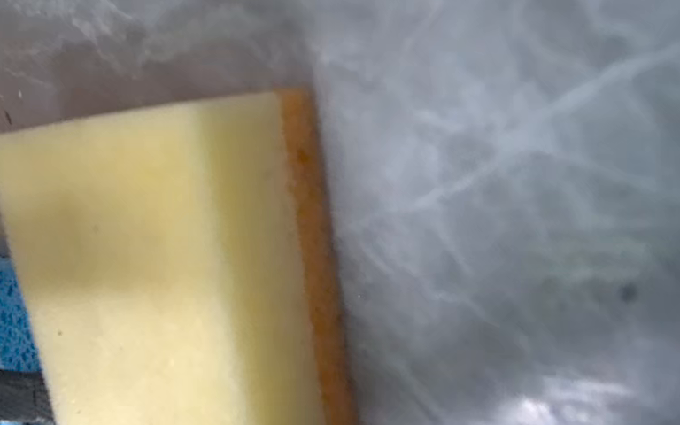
Estimate the real-world distance between point x=490, y=18 and point x=288, y=341.
[A] 4.4 centimeters
[B] 8.1 centimeters
A
Along the viewing direction, how far away is point x=541, y=313?
[A] 6.9 centimeters
[B] 3.9 centimeters
[C] 21.9 centimeters
[D] 12.3 centimeters
A
Is it the case that point x=49, y=221 lies farther from the camera than point x=453, y=394?
[A] Yes
[B] No
A
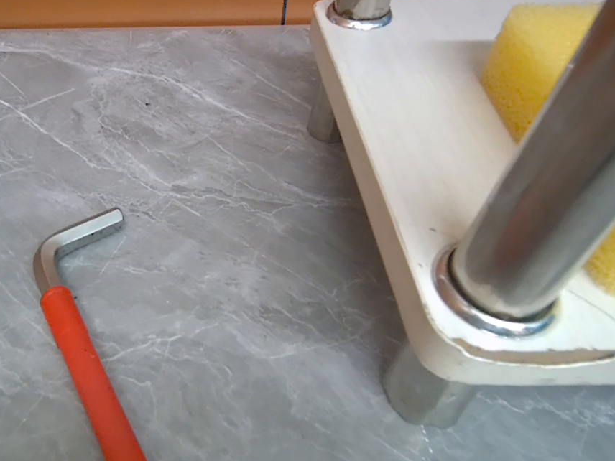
Estimate the real-world distance between point x=422, y=159 and point x=21, y=64.
[A] 143.4 centimeters
[B] 29.8 centimeters
[C] 314.6 centimeters
[D] 65.3 centimeters
B
Along the viewing direction, how far away is point x=422, y=159?
[A] 28.0 centimeters
[B] 12.4 centimeters
[C] 18.6 centimeters
[D] 8.2 centimeters
C
Is it the case that point x=515, y=272 lies farther from the camera than point x=558, y=30?
[A] Yes
[B] No
B
